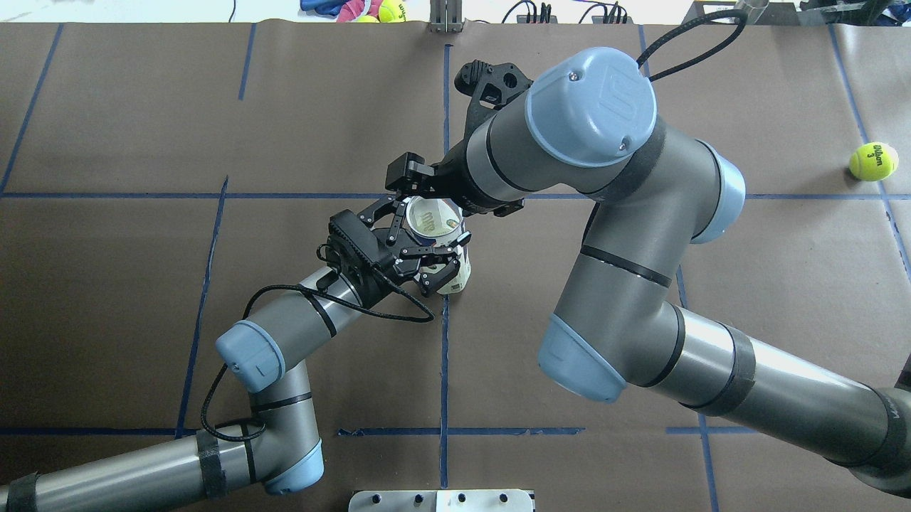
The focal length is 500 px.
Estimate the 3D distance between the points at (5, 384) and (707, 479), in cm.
107.3
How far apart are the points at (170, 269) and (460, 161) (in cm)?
63.7
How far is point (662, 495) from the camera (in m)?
0.727
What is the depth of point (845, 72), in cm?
100.2
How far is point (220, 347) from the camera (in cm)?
52.2
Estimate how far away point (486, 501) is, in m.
0.709
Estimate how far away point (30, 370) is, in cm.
77.5
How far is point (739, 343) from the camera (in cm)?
40.2
